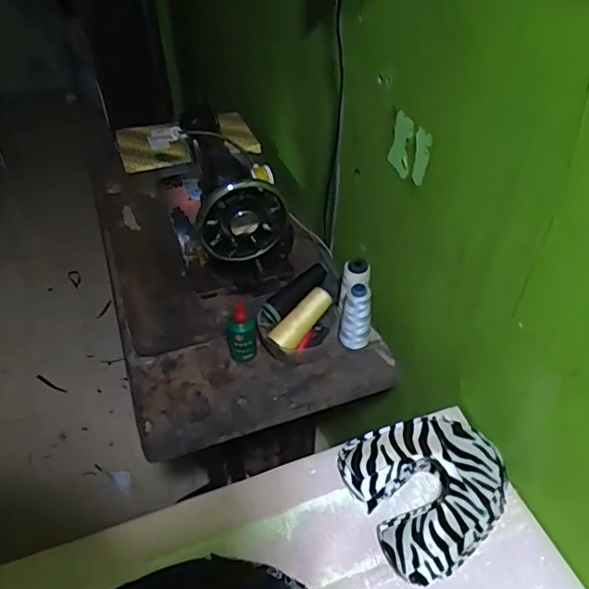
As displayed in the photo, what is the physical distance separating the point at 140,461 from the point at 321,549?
1.059 m

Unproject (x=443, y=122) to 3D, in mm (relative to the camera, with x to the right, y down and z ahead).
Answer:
(215, -248, 778)

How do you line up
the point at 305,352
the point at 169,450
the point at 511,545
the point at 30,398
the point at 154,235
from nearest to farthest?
the point at 511,545 < the point at 169,450 < the point at 305,352 < the point at 154,235 < the point at 30,398

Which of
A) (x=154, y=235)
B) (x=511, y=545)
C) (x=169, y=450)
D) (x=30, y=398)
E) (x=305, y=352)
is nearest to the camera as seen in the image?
(x=511, y=545)

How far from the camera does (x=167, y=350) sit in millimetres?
848

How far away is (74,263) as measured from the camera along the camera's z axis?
2.107 m

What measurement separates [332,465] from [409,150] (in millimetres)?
432

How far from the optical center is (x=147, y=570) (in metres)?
0.611

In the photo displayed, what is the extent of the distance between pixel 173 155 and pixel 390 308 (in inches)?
26.06

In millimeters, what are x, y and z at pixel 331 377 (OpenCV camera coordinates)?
(56, 126, 819)

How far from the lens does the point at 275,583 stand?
0.567 metres

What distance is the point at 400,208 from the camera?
2.973ft

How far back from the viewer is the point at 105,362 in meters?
1.863

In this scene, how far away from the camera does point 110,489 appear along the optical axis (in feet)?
5.248

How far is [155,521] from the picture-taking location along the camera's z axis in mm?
636

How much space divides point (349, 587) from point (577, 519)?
259mm

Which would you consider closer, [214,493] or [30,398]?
[214,493]

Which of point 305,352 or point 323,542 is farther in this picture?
point 305,352

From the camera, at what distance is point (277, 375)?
82.5 centimetres

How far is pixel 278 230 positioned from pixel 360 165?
18.6 cm

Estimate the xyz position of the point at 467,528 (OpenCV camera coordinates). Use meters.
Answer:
(0.189, 0.256, 0.589)

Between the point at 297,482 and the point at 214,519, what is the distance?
108mm

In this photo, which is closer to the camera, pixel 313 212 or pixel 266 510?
pixel 266 510
